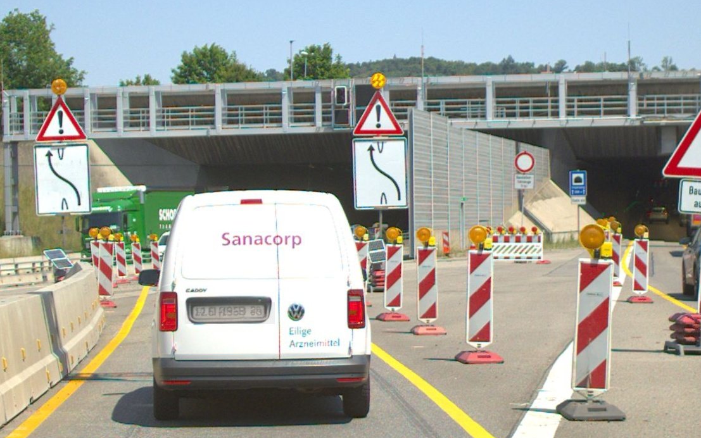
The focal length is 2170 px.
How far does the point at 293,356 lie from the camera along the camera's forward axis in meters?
16.4

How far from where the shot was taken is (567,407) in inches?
719

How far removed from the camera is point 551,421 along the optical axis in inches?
670

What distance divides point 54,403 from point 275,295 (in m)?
3.55

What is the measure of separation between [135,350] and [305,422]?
10825 mm

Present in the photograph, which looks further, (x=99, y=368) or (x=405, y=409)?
(x=99, y=368)

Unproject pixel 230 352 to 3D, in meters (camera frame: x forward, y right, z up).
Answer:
(16.39, -0.90, -1.00)

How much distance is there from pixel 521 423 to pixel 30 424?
387cm

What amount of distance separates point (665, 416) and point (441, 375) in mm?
4997

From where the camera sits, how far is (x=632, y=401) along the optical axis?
743 inches

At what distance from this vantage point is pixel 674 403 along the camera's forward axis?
61.9ft

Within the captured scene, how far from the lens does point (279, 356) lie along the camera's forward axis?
16388 mm

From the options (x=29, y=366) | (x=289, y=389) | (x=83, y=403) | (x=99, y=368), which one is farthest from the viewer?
(x=99, y=368)

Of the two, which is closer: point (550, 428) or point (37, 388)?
point (550, 428)

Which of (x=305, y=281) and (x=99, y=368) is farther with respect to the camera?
(x=99, y=368)

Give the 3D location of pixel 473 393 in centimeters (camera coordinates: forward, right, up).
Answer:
(1998, 113, -160)

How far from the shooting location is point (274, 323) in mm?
16415

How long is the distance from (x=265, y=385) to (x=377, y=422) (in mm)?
1186

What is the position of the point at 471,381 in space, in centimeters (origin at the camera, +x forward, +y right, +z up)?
(2136, 119, -159)

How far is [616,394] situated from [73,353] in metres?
5.73

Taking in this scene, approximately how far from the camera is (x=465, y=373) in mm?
22703

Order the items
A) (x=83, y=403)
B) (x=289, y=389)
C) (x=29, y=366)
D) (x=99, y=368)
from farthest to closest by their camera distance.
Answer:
(x=99, y=368)
(x=83, y=403)
(x=29, y=366)
(x=289, y=389)

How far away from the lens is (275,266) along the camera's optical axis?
1642 cm
